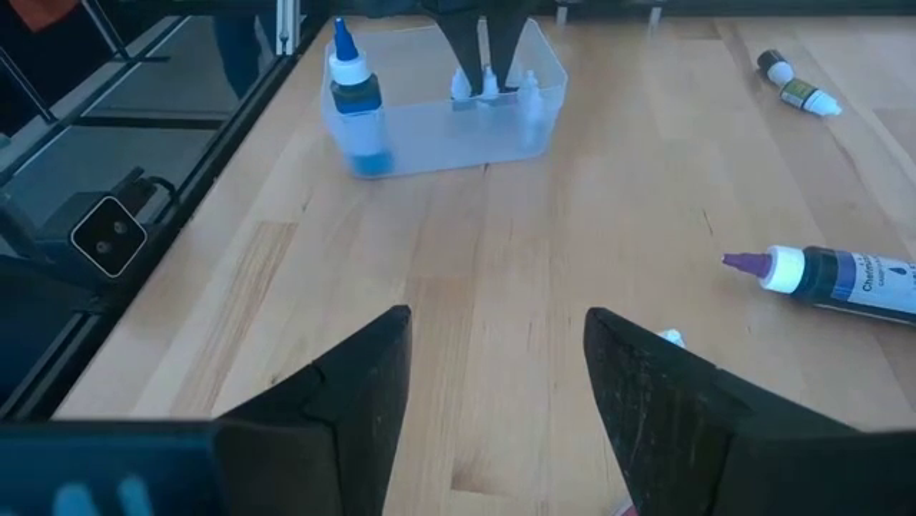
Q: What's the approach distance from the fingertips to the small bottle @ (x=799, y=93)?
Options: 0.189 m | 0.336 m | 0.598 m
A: 0.336 m
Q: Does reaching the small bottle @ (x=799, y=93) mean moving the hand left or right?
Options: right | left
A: right
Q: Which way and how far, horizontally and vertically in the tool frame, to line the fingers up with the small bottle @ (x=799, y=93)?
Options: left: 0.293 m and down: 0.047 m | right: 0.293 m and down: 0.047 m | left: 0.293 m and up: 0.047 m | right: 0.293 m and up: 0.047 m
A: right: 0.293 m and up: 0.047 m
